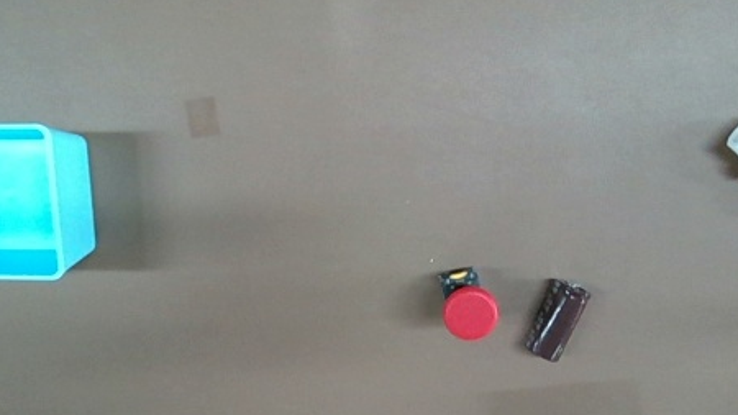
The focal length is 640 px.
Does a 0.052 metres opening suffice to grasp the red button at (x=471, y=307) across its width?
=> yes
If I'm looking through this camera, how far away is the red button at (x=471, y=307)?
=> 0.433 metres from the camera.
